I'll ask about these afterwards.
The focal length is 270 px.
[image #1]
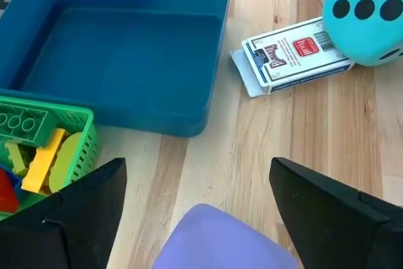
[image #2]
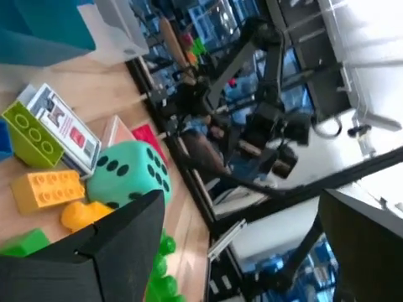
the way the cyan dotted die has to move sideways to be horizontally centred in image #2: right.
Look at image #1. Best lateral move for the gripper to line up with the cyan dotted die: right.
